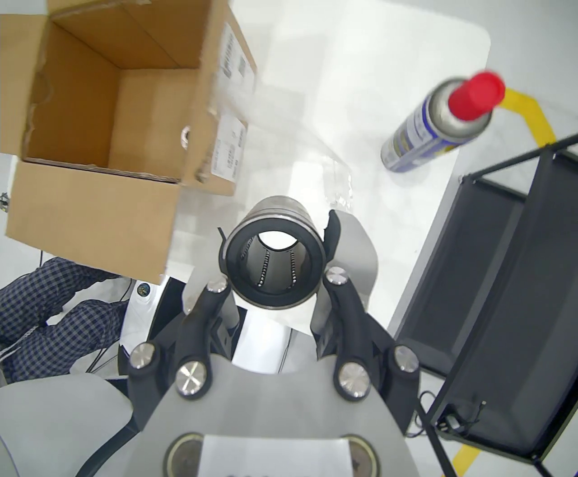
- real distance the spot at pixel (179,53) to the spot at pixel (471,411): 1066 mm
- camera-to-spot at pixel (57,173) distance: 283 mm
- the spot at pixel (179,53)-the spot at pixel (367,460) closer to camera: the spot at pixel (367,460)
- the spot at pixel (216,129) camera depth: 288 mm
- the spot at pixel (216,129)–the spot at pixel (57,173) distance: 231 mm
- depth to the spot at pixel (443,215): 914 mm
